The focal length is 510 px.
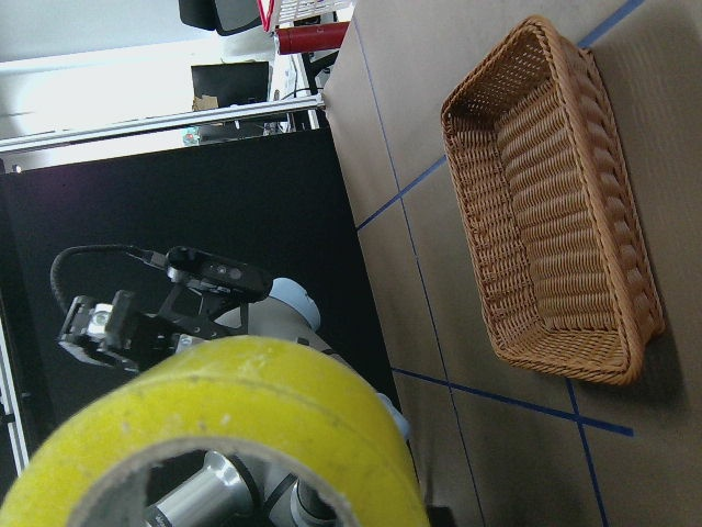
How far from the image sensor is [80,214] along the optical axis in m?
1.29

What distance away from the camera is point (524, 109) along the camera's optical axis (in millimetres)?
582

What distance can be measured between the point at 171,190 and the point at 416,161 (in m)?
0.73

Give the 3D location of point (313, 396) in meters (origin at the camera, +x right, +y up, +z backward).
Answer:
(-0.007, -0.025, -0.095)

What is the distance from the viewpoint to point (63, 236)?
1275mm

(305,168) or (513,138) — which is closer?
(513,138)

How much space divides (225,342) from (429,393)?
3.566 ft

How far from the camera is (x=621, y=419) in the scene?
55.9cm

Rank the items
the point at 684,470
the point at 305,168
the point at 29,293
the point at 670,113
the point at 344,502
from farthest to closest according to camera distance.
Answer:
1. the point at 305,168
2. the point at 29,293
3. the point at 684,470
4. the point at 670,113
5. the point at 344,502

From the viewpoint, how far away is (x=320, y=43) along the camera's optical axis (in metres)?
1.31

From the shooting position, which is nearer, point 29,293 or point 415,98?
point 415,98

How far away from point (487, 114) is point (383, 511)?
0.61 meters

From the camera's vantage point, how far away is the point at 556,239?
58.0cm

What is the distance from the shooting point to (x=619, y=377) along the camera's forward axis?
1.489 ft

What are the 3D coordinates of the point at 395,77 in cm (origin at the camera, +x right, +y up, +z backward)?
(8.0, 34.2, -94.0)

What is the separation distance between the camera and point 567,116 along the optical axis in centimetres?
44.3

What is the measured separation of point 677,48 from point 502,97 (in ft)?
0.69

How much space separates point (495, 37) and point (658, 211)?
0.30 m

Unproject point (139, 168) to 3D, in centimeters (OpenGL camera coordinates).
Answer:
(-56.3, 24.7, -134.3)

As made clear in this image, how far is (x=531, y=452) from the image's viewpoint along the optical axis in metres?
0.76

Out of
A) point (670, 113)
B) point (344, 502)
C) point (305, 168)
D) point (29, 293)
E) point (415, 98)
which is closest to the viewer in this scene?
point (344, 502)

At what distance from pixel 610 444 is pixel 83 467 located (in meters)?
0.63

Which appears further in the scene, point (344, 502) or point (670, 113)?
point (670, 113)
